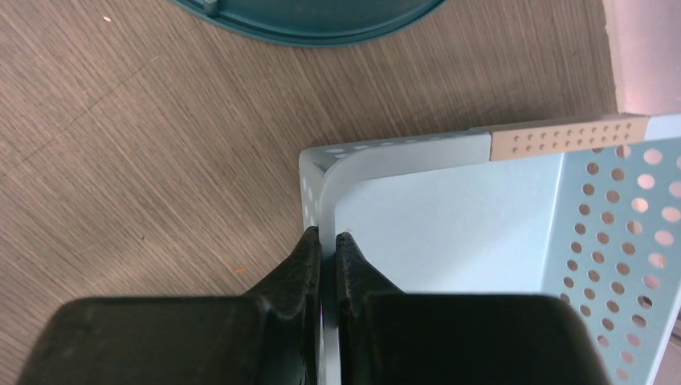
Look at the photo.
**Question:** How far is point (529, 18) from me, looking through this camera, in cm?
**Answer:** I'd say 21.3 centimeters.

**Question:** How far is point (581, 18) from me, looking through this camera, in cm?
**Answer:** Point (581, 18) sits about 22.5 centimeters away.

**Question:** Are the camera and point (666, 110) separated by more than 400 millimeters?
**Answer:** no

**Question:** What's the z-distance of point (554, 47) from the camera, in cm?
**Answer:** I'd say 22.5 centimeters.

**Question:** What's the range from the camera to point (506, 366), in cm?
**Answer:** I'd say 3.0 centimeters.

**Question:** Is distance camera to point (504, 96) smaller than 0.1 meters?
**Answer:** no

